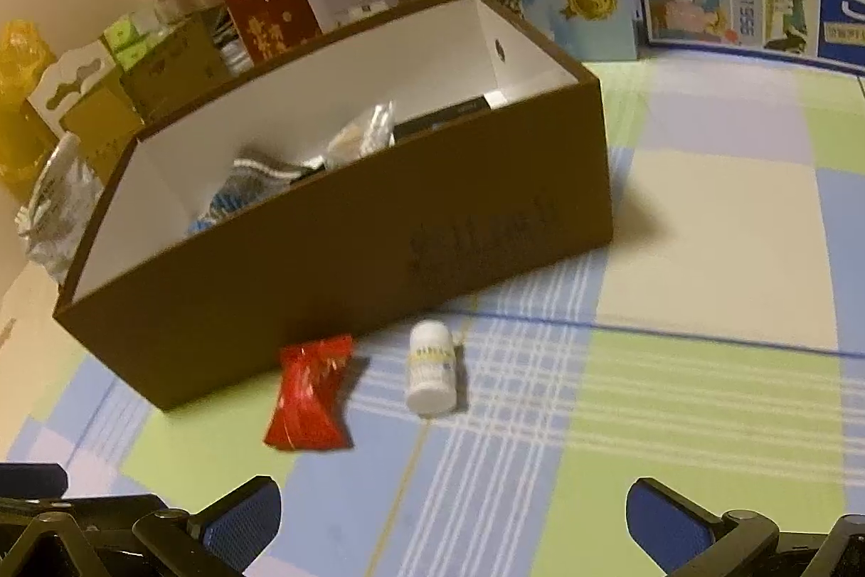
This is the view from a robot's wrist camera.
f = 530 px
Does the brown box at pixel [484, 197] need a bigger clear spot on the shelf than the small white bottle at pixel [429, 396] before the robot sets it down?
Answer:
yes
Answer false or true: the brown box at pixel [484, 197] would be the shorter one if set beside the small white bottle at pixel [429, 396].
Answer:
false
